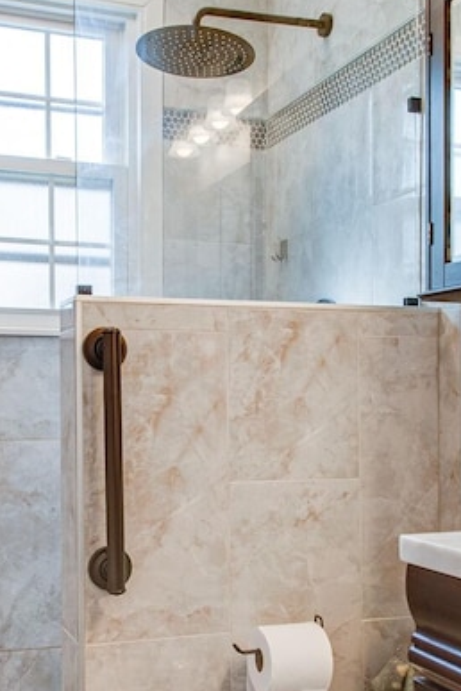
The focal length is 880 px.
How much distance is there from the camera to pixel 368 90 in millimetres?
2322

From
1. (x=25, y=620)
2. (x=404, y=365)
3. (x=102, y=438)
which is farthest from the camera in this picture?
(x=25, y=620)

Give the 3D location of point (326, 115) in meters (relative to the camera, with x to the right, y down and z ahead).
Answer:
(0.24, -0.59, 2.35)

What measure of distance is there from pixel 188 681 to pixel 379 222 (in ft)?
3.98

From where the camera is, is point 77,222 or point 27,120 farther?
point 27,120

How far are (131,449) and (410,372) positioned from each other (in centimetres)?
71

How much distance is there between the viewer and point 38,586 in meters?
2.65

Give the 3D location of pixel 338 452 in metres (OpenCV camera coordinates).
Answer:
(0.24, 0.25, 1.99)

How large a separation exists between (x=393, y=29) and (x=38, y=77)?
120 centimetres

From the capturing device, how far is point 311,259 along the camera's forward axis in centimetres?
228

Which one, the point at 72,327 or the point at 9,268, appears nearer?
the point at 72,327

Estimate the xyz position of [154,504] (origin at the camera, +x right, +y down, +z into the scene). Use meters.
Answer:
(-0.16, 0.33, 1.80)

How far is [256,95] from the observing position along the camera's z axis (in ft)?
7.59

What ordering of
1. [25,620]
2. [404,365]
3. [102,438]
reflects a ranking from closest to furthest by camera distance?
[102,438]
[404,365]
[25,620]

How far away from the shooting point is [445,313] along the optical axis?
83.2 inches

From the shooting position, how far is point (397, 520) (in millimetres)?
2037

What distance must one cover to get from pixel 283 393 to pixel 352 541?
378mm

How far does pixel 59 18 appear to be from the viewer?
2.92 metres

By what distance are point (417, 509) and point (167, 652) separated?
679mm

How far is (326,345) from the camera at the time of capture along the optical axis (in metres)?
2.00

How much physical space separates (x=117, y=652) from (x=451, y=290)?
1.02m

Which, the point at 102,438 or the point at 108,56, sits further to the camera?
the point at 108,56

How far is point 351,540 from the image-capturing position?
1.99 meters
